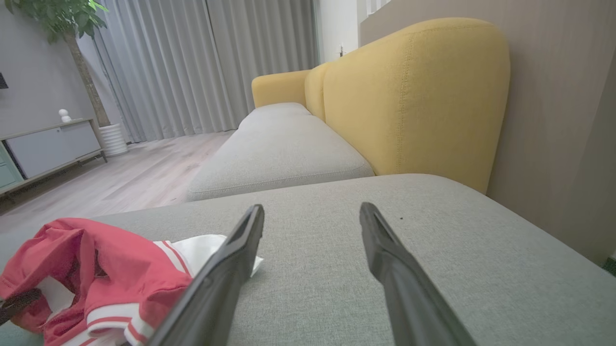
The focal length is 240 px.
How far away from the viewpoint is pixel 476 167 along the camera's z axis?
0.660 m

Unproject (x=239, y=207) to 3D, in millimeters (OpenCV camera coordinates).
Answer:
(-120, 26, 414)

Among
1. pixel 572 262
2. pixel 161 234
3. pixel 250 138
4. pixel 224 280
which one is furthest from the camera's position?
pixel 250 138

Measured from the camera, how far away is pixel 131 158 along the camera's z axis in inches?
104.59

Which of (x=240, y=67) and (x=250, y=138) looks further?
(x=240, y=67)

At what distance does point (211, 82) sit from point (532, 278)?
3.957 meters

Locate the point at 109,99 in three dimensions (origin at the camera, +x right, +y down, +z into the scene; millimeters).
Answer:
(-2775, -1303, 3221)

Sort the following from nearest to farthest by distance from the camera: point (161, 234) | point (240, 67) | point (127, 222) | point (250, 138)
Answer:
point (161, 234) < point (127, 222) < point (250, 138) < point (240, 67)

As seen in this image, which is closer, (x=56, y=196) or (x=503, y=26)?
(x=503, y=26)

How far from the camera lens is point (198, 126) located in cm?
363.6

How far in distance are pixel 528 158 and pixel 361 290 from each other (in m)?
0.646

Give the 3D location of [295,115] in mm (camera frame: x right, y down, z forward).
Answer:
(-91, -542, 1674)

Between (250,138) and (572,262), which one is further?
(250,138)

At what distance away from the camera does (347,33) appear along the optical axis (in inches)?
75.30

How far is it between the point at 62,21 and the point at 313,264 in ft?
12.475

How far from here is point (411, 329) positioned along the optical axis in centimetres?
6.0

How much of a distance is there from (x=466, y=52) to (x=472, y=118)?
15.9cm

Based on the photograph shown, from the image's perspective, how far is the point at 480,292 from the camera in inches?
8.39

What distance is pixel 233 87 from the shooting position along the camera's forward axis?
3.482m

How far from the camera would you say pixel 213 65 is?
10.950 ft

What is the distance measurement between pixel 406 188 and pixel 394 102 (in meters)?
0.297

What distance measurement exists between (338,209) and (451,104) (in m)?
0.443

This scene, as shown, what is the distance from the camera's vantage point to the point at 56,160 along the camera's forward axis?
6.619ft
